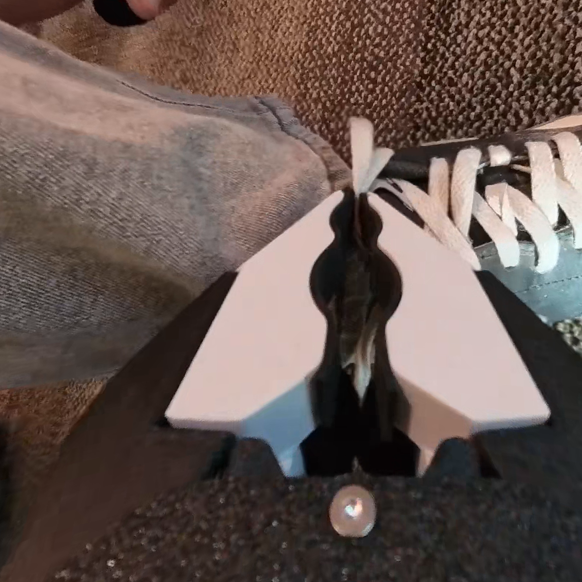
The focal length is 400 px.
depth from camera for point (527, 106)
[cm] -> 21.5 centimeters
Could you tell me how far apart point (287, 534) and point (221, 312) really are in cm? -> 4.7 centimeters
Check if point (187, 284) is closer to camera than point (287, 534). Reply YES or NO. -> NO
So how much further back is point (232, 72) than point (221, 312), then in cm? -> 29.1 centimeters
